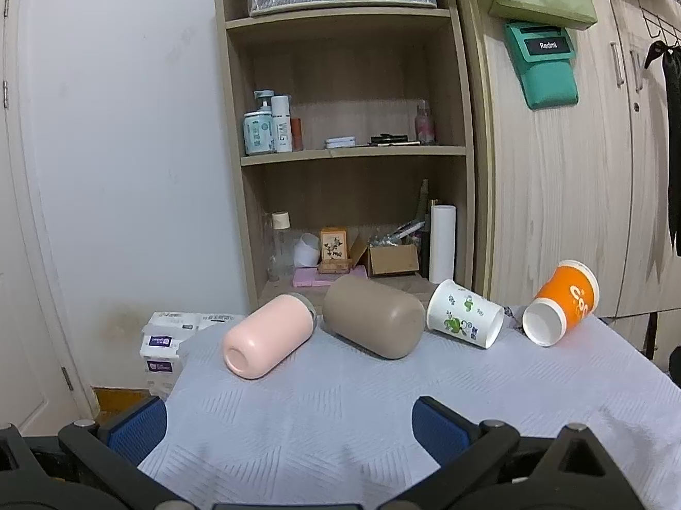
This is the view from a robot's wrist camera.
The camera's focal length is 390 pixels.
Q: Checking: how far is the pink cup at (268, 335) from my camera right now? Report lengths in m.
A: ~0.403 metres.
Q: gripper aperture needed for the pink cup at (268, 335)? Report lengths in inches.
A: ~2.4 inches.
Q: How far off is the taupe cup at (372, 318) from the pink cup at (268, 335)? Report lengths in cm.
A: ~11.2 centimetres.
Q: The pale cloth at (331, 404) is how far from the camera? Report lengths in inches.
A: ~14.0 inches.
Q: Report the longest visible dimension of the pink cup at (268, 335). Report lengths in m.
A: ~0.121 metres.
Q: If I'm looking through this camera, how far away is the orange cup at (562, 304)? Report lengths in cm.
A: ~38.1 centimetres.
